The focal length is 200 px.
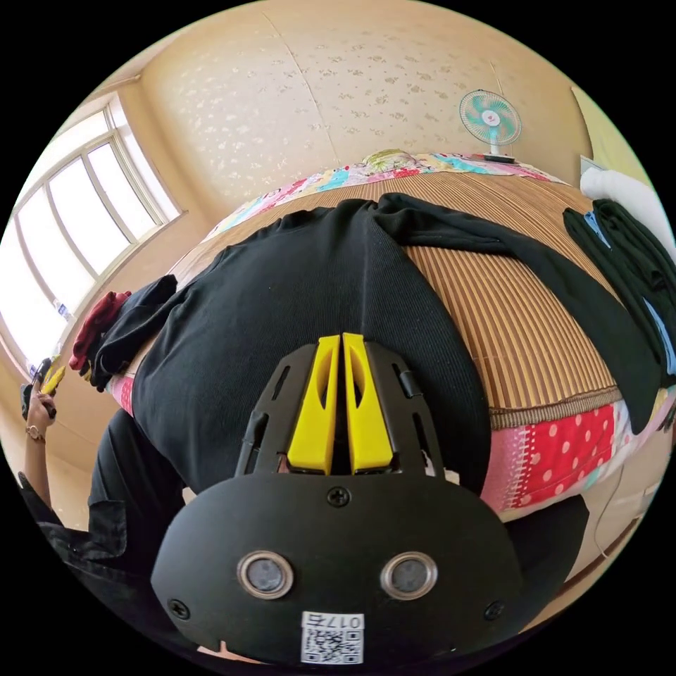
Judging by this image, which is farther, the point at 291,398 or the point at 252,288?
the point at 252,288

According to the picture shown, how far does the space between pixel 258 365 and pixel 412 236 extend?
25.2 centimetres

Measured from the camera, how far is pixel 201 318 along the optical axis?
27.4 centimetres

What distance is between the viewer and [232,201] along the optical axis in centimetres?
141.8

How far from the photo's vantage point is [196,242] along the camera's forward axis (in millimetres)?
1430

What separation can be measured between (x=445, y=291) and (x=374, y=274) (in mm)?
74

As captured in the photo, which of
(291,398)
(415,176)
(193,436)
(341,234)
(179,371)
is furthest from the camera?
(415,176)

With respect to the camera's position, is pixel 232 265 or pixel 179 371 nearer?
pixel 179 371

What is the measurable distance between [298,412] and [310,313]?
5.70 inches

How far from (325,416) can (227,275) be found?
393 millimetres

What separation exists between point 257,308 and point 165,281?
536 mm

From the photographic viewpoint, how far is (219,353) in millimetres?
205

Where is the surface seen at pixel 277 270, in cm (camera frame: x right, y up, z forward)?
(-9.7, 11.9, 29.0)

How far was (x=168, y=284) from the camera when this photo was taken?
479 mm

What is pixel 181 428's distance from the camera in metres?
0.160

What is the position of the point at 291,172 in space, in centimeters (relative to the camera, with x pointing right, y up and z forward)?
(-37.3, 137.8, 119.6)

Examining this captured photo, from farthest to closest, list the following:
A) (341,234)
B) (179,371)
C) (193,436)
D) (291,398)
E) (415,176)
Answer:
(415,176) → (341,234) → (179,371) → (193,436) → (291,398)

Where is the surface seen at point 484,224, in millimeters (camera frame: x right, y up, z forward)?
(184, 150, 179)

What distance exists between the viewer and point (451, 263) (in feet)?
0.643

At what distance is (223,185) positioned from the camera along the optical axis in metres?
1.273

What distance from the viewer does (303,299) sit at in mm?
223

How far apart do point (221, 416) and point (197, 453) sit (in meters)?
0.050

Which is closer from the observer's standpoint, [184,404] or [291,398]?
[291,398]
